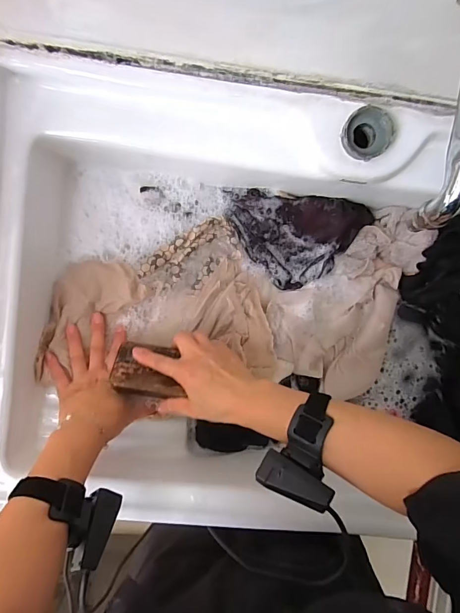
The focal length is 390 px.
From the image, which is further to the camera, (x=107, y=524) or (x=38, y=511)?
(x=107, y=524)

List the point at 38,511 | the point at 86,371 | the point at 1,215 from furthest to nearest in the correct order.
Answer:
the point at 86,371 > the point at 1,215 > the point at 38,511

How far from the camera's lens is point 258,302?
1.741ft

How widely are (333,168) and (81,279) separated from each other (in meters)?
0.33

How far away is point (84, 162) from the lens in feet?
1.61

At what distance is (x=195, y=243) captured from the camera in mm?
525

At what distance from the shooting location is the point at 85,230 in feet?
1.66

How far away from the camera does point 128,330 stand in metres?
0.51

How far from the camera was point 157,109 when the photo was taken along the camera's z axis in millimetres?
443

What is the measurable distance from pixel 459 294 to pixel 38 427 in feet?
1.90

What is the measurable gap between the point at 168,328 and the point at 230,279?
10.7 centimetres

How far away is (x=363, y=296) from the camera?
0.52 meters

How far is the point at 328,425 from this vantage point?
35.1 cm

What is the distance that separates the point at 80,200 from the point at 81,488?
342 mm

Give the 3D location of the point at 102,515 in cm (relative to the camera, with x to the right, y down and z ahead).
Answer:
(-12.5, 20.5, 38.1)

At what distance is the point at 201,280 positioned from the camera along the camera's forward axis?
1.750 ft

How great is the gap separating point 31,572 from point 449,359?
0.55 metres

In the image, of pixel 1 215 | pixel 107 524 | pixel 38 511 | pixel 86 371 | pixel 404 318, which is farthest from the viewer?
pixel 404 318

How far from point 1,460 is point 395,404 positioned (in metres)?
0.51

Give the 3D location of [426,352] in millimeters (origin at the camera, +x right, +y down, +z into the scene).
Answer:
(283, 67, 560)

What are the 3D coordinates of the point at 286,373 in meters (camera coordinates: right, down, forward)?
(0.076, 0.090, 0.518)

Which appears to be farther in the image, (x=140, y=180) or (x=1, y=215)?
(x=140, y=180)

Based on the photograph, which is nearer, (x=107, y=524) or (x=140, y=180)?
(x=107, y=524)
